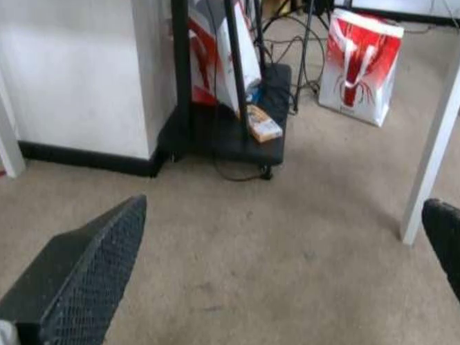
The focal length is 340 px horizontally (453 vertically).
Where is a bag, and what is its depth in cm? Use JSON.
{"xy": [362, 43], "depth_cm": 134.3}
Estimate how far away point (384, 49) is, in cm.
131.0
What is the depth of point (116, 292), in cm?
9.5
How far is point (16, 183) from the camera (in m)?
1.030
